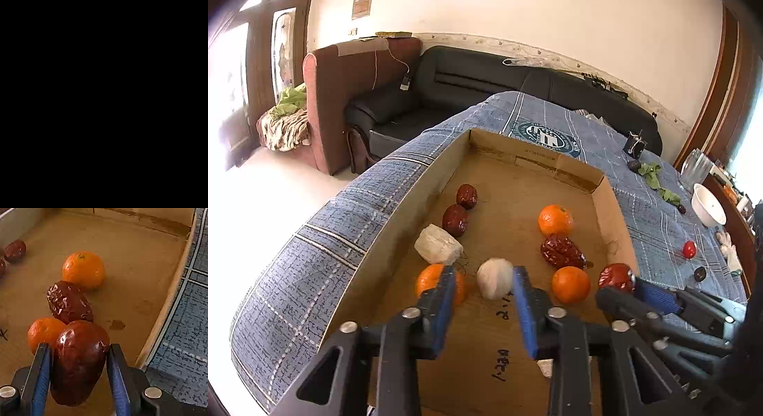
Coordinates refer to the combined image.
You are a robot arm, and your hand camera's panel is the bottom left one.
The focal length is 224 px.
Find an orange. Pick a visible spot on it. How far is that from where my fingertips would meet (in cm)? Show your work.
Where the fingertips would meet: pixel (78, 353), depth ≈ 12.9 cm
Orange: pixel (44, 333), depth ≈ 14.4 cm
Forward = object depth - fingertip depth = 14.4 - 12.9 = 1.5 cm
Right of the fingertips ≈ -2.2 cm
Down from the fingertips ≈ -0.9 cm
Distance = √(forward² + right² + down²) = √(1.5² + (-2.2)² + (-0.9)²) = 2.8 cm
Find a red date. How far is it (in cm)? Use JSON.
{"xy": [79, 361], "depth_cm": 10.6}
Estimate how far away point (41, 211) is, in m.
0.29
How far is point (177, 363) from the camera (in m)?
0.14
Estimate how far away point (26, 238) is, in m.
0.27
